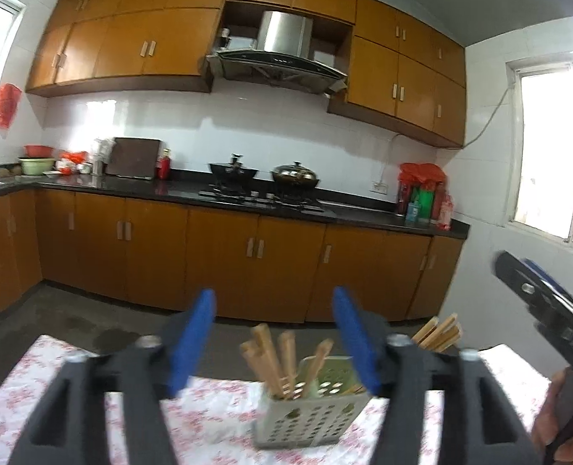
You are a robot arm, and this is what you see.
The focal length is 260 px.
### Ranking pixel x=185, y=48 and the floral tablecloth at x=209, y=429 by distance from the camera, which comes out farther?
pixel x=185, y=48

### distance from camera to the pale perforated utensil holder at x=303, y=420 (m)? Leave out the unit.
0.243

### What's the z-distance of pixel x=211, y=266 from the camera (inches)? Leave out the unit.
54.0

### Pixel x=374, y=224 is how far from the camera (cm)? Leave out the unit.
146.7

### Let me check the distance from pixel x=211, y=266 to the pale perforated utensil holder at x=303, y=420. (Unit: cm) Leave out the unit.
121.1

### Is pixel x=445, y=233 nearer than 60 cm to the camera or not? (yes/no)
No

